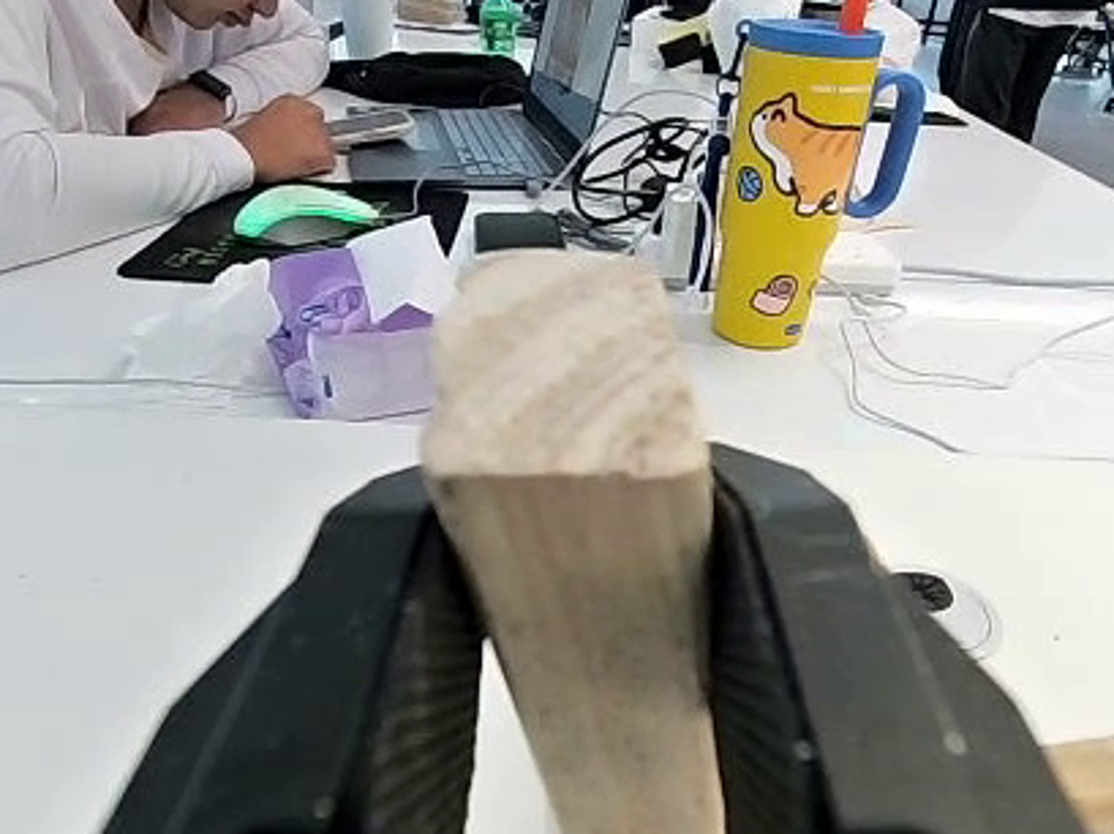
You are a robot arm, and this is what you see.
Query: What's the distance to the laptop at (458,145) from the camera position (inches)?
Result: roughly 37.4 inches
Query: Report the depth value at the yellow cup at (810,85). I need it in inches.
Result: roughly 19.9 inches
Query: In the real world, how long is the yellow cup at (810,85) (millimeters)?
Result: roughly 206 millimeters
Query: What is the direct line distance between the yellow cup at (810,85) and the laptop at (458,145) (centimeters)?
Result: roughly 53.8 centimeters
